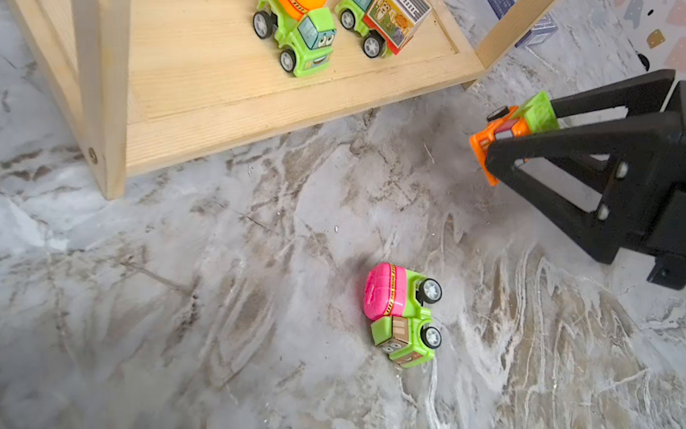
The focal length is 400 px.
Operator: Is it the spot at pixel x=343, y=424 or the spot at pixel x=521, y=58 that's closer to the camera? Format: JSON
Robot: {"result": "spot at pixel x=343, y=424"}
Operator: Depth comparison between the spot at pixel x=570, y=45 and the tipped pink truck at x=399, y=314: which is farther? Format: JSON
Robot: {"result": "spot at pixel x=570, y=45"}
Operator: What's the distance from my viewpoint to the spot at pixel x=177, y=363? Report lengths in centimetres. Format: JSON
Robot: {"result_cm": 16.8}
